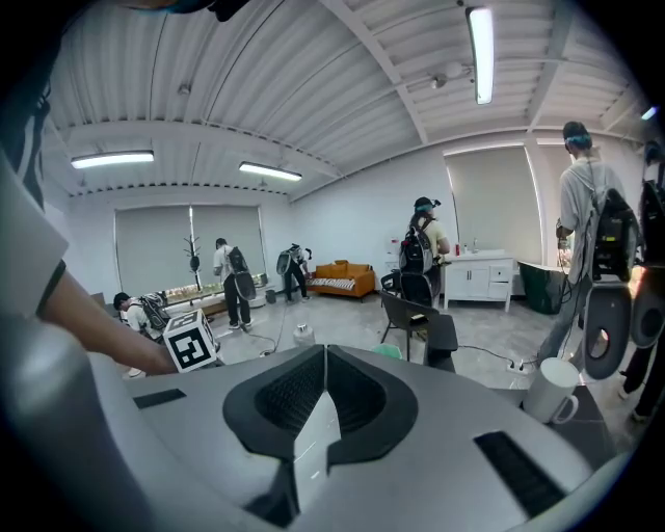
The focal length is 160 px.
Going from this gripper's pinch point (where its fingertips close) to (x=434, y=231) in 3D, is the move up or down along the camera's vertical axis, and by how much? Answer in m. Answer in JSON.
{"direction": "up", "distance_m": 0.403}

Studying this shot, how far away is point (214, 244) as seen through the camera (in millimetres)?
3115

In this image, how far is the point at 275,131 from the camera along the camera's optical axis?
1746 mm

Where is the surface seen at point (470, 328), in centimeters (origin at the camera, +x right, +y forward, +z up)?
(164.1, 140.5, -70.7)

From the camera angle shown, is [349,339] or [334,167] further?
[334,167]

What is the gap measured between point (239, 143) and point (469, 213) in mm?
3643

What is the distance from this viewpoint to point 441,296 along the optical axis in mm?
2411

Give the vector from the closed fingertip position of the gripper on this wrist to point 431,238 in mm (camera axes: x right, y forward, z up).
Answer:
(963, 1201, 334)

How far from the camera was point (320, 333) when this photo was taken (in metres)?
1.969

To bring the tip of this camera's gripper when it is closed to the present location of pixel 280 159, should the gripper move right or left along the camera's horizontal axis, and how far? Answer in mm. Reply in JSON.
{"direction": "left", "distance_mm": 812}

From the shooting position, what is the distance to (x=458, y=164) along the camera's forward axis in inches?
75.50

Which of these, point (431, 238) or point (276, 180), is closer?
point (431, 238)

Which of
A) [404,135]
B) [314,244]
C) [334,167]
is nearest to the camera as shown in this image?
[404,135]

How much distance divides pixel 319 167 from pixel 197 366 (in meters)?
3.313

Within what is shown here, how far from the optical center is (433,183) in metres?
2.211

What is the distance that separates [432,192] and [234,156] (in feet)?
11.206

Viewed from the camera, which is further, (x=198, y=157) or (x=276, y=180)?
(x=276, y=180)

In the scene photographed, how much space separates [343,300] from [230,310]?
2.025 metres

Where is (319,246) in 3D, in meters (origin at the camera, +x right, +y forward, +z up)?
(-0.260, 4.000, 0.556)

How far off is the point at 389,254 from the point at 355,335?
1.578m

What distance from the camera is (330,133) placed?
196.5cm

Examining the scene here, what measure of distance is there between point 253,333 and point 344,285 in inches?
70.19

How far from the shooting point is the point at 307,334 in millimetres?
459

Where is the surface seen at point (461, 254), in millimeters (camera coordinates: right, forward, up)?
(2144, 2103, 233)

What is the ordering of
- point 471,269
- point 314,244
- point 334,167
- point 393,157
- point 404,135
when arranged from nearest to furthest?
point 471,269 < point 404,135 < point 393,157 < point 334,167 < point 314,244

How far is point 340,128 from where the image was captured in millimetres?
1863

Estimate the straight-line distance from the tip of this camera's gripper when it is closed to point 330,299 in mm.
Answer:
3184
